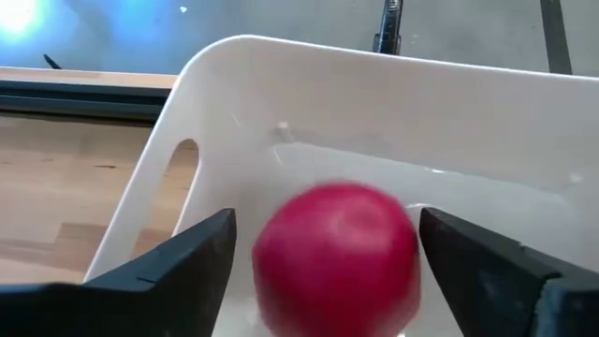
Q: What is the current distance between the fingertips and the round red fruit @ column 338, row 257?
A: 0.017 m.
